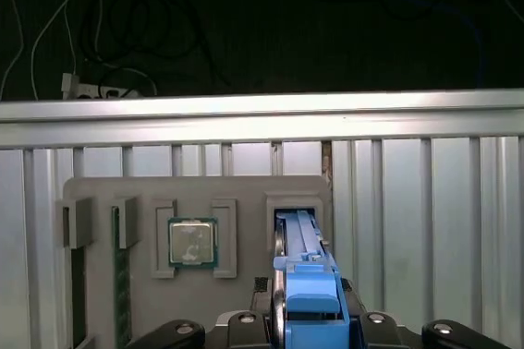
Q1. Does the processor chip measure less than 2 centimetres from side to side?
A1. no

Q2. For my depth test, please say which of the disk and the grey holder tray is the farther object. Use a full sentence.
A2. Looking at the disk and the grey holder tray, the one further back is the grey holder tray.

